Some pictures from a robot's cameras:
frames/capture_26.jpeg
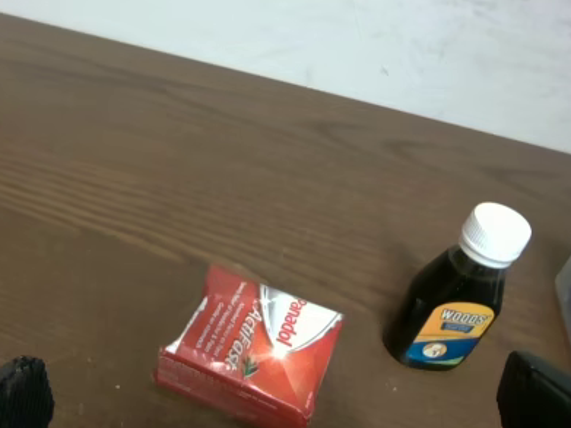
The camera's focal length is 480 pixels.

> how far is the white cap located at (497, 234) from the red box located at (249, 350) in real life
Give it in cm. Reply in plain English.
13.8 cm
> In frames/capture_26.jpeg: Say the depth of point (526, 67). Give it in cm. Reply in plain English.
Depth: 55.4 cm.
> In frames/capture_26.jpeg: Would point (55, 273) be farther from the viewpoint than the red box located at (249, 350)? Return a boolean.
true
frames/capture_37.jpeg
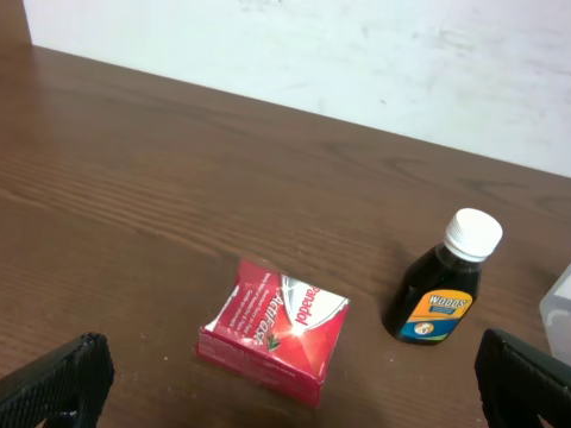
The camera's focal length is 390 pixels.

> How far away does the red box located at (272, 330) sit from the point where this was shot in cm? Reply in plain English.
24.6 cm or so.
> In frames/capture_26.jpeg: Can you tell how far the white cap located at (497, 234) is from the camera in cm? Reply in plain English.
23.8 cm.
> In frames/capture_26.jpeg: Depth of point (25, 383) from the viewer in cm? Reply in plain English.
Estimated at 8.5 cm.
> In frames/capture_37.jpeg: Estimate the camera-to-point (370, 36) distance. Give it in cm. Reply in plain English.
Looks like 53.2 cm.
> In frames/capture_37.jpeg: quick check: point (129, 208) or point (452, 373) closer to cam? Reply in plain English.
Going with point (452, 373).
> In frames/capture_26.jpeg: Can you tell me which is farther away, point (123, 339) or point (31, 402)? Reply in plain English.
Point (123, 339) is more distant.
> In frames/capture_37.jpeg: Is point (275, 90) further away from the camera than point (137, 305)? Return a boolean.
true
